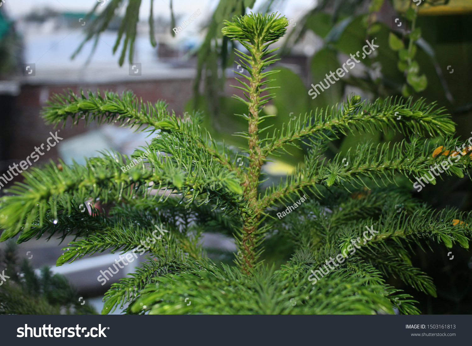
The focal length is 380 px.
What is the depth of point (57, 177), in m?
0.265
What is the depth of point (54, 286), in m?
0.495
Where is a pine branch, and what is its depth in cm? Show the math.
Position in the image: (366, 121)
Opposite edges: (273, 132), (445, 114)
Span in the image = √((445 - 273)² + (132 - 114)²) = 173 px
True span ≈ 16.0 cm
Distance from the camera = focal length · true span / span in the image = 380 · 16.0 / 173 = 35.1 cm
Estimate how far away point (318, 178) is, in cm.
34.6
